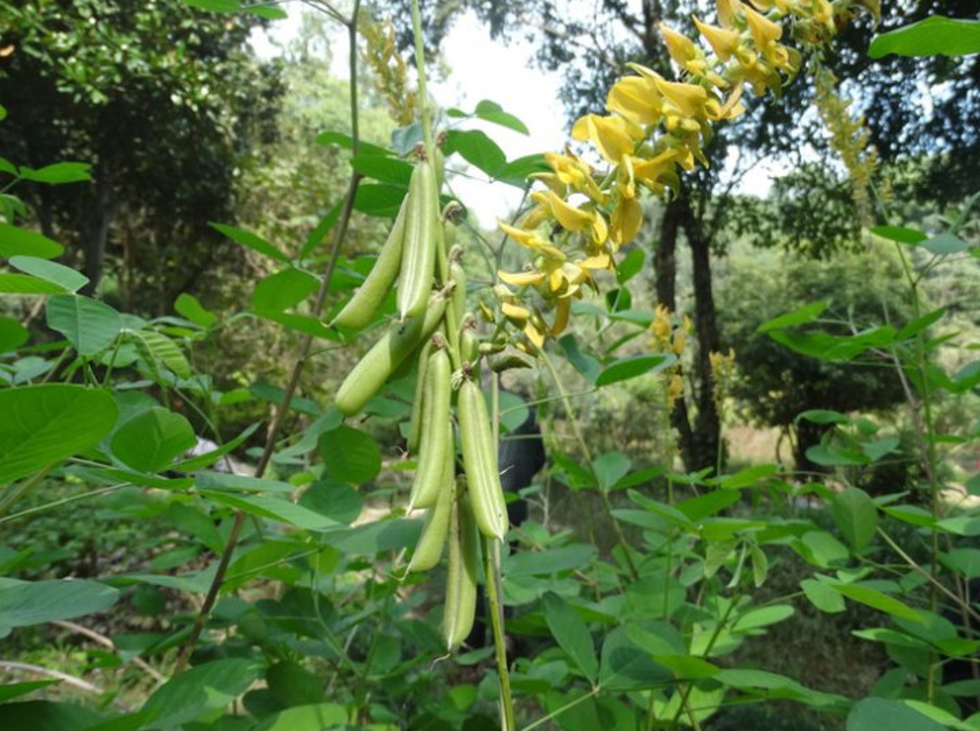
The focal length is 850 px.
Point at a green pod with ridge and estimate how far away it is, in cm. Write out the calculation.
Location: (386, 357)
Opposite edges: (337, 408), (444, 297)
Apparent size = √((444 - 337)² + (408 - 297)²) = 154 px
Real size ≈ 4.1 cm
Depth = focal length × real size / apparent size = 850 × 4.1 / 154 = 22.6 cm
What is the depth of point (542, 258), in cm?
24.4
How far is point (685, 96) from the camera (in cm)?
23.5
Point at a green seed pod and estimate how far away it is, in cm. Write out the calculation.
Location: (481, 463)
Opposite edges: (466, 381), (494, 538)
Apparent size = √((494 - 466)² + (538 - 381)²) = 159 px
Real size ≈ 4.0 cm
Depth = focal length × real size / apparent size = 850 × 4.0 / 159 = 21.4 cm
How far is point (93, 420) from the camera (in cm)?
20.3
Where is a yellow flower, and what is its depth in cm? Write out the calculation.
Location: (608, 135)
Opposite edges: (573, 126), (635, 143)
Apparent size = √((635 - 573)² + (143 - 126)²) = 64 px
Real size ≈ 1.8 cm
Depth = focal length × real size / apparent size = 850 × 1.8 / 64 = 23.9 cm
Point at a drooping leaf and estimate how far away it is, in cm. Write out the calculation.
Location: (201, 690)
Opposite edges: (146, 724), (260, 664)
Apparent size = √((260 - 146)² + (724 - 664)²) = 129 px
Real size ≈ 4.2 cm
Depth = focal length × real size / apparent size = 850 × 4.2 / 129 = 27.7 cm
